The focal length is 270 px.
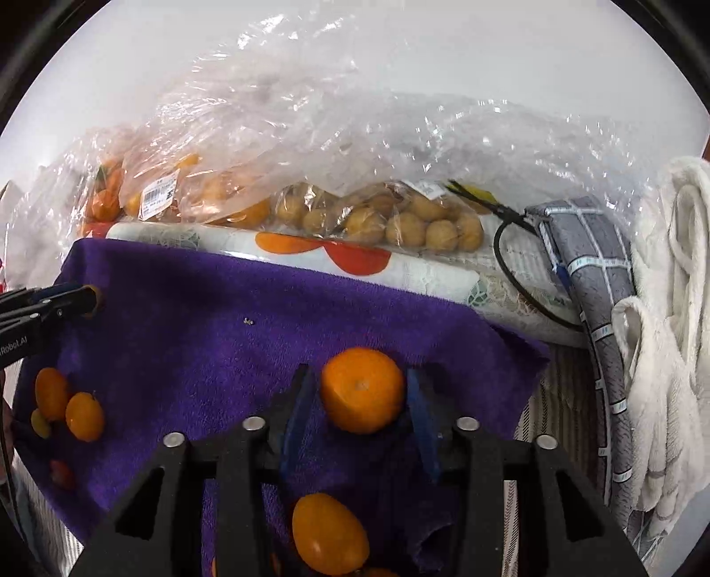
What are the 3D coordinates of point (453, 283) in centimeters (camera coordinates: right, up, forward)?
(5.1, 1.0, 14.4)

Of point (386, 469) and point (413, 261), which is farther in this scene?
point (413, 261)

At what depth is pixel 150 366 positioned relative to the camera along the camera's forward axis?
131 mm

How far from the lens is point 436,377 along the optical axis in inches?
4.68

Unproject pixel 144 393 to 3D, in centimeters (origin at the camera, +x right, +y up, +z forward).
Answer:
(-13.3, -5.6, 12.2)

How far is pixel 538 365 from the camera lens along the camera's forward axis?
12.5 cm

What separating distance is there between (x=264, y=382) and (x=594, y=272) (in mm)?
200

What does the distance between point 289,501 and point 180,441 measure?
0.069m

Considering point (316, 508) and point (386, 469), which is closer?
point (316, 508)

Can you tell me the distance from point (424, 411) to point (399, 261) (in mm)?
90

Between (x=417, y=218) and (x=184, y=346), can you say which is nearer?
(x=184, y=346)

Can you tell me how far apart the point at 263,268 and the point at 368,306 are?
5.7 cm

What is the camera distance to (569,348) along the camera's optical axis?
0.159 meters

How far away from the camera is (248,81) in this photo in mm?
151

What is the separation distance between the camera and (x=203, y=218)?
0.171m

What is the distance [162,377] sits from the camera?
129mm

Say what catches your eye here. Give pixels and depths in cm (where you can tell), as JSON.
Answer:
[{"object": "oval orange kumquat", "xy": [330, 535], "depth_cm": 7.7}, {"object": "mandarin", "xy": [363, 389], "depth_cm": 10.3}, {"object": "grey checked cloth", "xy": [590, 275], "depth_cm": 11.8}, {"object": "black cable", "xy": [510, 275]}, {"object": "white cloth bag", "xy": [666, 310]}]

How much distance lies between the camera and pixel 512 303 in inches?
5.53
